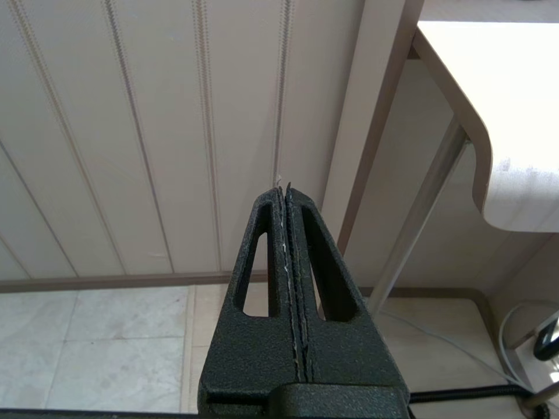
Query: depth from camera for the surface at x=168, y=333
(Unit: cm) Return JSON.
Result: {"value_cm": 94.9}
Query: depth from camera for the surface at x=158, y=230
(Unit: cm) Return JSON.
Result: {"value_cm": 86.4}
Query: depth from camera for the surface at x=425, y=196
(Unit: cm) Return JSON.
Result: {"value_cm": 45.7}
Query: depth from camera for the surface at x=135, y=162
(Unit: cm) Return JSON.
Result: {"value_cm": 70.6}
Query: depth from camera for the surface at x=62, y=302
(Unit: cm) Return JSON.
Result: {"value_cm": 101.5}
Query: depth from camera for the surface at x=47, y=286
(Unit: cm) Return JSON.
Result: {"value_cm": 102.0}
